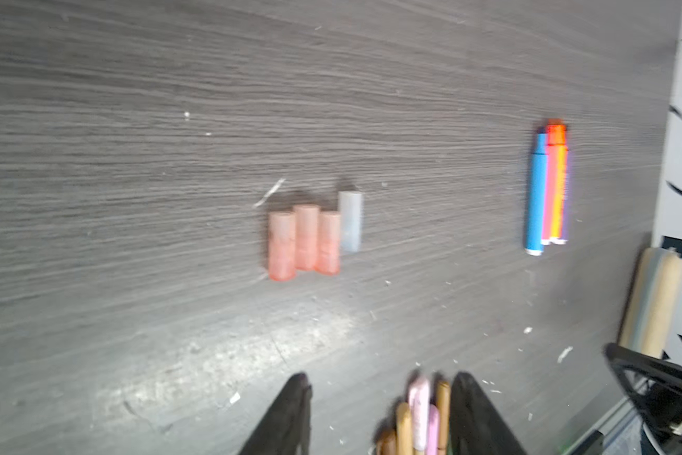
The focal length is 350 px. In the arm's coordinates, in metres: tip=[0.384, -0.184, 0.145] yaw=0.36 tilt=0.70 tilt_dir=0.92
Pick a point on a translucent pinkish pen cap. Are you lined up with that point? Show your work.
Translucent pinkish pen cap: pixel (279, 219)
Going straight down, the gripper lands at: (239, 266)
Gap right in the image: about 0.021 m
Gap up in the image: about 0.026 m
Image right, in the arm's axes = (cos(yaw), sin(yaw)) = (cos(0.36), sin(0.36)) = (0.936, 0.352)
Image up, in the arm's axes = (-sin(yaw), cos(yaw)) = (-0.352, 0.936)
Move = gap right * image right + gap up * image up = 0.021 * (0.936, 0.352) + 0.026 * (-0.352, 0.936) = (0.011, 0.032) m
New position = tip + move = (0.384, -0.184) + (0.011, 0.032) = (0.395, -0.152) m
Distance to move = sqrt(0.011^2 + 0.032^2) = 0.034 m
Lined up (within 0.02 m)? 0.034 >= 0.02, so no
